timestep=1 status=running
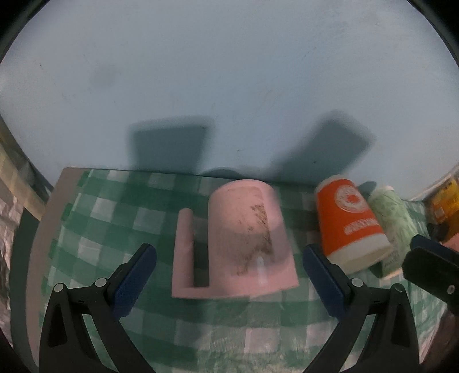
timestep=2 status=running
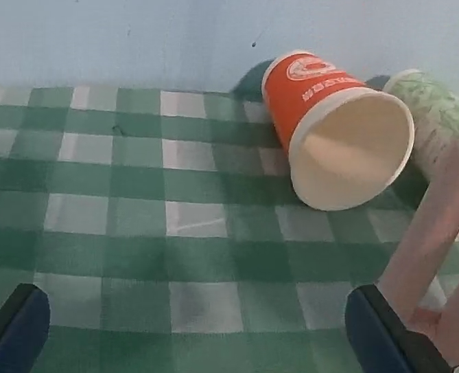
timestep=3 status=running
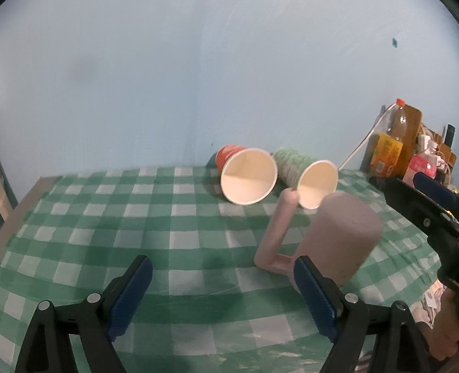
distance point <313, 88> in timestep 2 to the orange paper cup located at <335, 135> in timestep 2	6.9 centimetres.
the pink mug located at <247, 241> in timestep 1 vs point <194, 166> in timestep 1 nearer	The pink mug located at <247, 241> in timestep 1.
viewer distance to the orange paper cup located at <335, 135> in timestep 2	31.3 centimetres.
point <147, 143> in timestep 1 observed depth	21.4 centimetres.
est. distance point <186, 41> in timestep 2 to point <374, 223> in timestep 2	19.4 centimetres.
